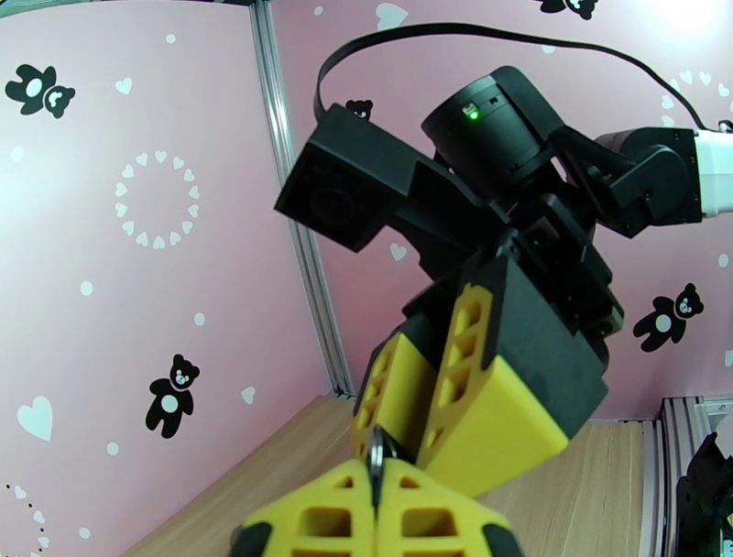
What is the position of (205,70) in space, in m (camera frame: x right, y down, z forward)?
(-0.351, -0.452, 0.637)

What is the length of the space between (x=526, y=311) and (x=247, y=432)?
725 mm

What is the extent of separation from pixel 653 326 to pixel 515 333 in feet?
2.012

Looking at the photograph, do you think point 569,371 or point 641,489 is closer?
point 569,371

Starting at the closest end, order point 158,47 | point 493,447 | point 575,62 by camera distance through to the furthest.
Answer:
1. point 493,447
2. point 575,62
3. point 158,47

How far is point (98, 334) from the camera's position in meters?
0.470

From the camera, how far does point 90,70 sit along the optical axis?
41.8 cm

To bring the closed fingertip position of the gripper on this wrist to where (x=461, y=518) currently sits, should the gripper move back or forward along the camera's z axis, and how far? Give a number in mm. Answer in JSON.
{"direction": "back", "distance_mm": 26}

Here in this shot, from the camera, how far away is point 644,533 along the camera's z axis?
0.307m

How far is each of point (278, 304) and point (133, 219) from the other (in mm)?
364

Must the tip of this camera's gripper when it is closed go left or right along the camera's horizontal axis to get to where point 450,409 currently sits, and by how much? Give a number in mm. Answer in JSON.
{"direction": "right", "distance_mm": 17}

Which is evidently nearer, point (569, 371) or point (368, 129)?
point (569, 371)

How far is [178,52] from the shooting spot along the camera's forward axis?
573mm

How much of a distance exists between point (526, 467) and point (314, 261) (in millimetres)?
795

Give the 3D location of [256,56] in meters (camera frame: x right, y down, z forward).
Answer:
(-0.281, -0.548, 0.748)

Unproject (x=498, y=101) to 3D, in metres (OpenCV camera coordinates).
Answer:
(0.062, -0.094, 0.169)

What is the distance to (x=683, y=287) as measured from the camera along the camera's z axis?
0.472 metres

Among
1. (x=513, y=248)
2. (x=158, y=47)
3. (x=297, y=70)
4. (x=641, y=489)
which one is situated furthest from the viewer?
(x=297, y=70)

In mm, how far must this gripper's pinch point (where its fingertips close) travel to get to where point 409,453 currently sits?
33

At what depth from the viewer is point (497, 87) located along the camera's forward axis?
0.545 ft

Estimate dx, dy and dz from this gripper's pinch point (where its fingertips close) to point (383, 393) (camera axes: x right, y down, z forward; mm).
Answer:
(1, -11, 42)

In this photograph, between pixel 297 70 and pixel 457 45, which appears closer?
pixel 457 45

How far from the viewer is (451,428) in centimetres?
8.9

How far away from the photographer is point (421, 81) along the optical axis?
2.007 feet

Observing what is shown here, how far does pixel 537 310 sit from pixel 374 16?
2.408 ft

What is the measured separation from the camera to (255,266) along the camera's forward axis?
757mm

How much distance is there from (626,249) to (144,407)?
827 mm
